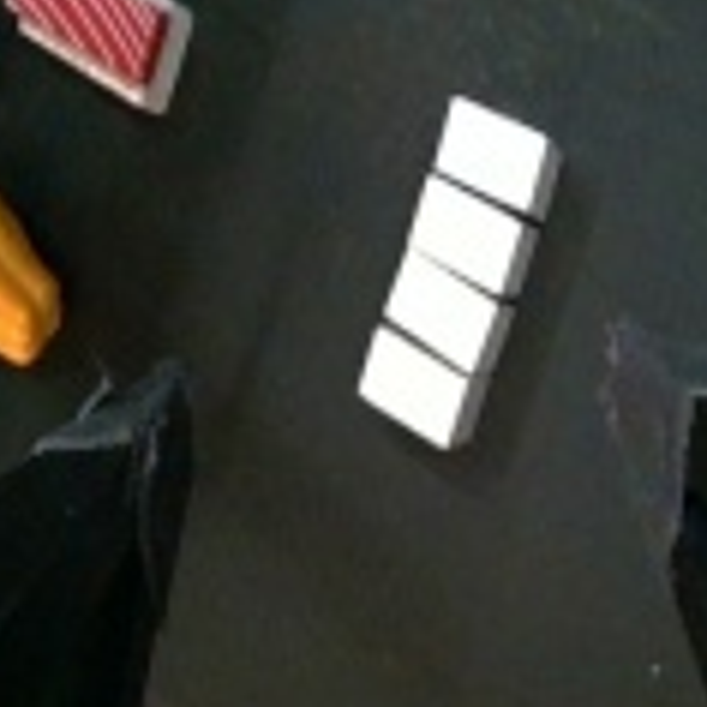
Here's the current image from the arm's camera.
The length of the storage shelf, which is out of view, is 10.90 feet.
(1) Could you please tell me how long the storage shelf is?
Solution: The storage shelf is 10.90 feet long.
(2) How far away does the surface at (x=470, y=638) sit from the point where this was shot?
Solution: Approx. 0.41 metres
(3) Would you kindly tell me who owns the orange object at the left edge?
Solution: Can't tell from the photo
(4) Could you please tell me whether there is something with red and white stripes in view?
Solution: Yes, there is
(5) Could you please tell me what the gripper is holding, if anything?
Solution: Nothing
